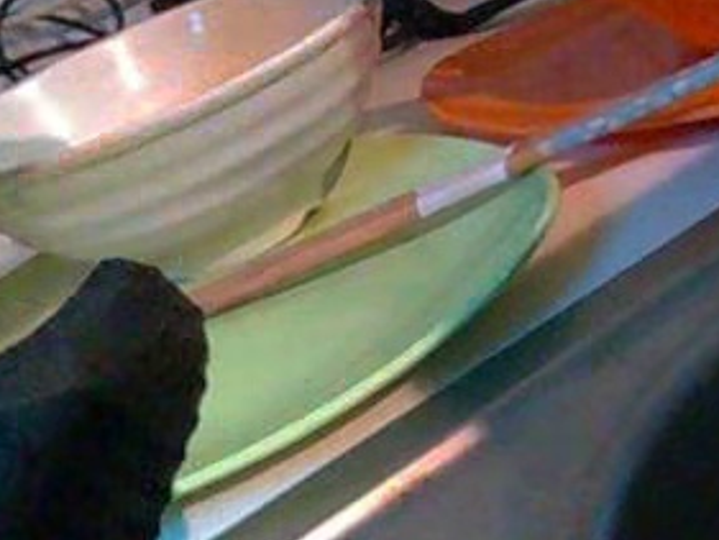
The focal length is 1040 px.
How far away does the point at column 438, row 397 sit from the point where this was shot? A rough figure will do. Use a full sentence.
Answer:
In camera coordinates, the point at column 438, row 397 has a depth of 22 cm.
Estimate how far from the lens the point at column 433, row 108 is. A rough figure will do. Use a full sentence.
Answer:
In this image, the depth of the point at column 433, row 108 is roughly 37 cm.
How far is the point at column 426, row 223 away from the point at column 433, row 108? A rough figure will do. Use a full sentence.
Answer:
The vector from the point at column 426, row 223 to the point at column 433, row 108 has a length of 10 cm.
Ranking the point at column 159, row 95 and the point at column 374, row 454 by distance from the camera, which comes out farther? Use a full sentence.
Answer:
Between the point at column 159, row 95 and the point at column 374, row 454, the more distant from the lens is the point at column 159, row 95.
camera to the point at column 426, row 223 distance pls
A rough figure will do. Use a full sentence.
Answer:
Looking through the camera, the point at column 426, row 223 is about 28 cm away.
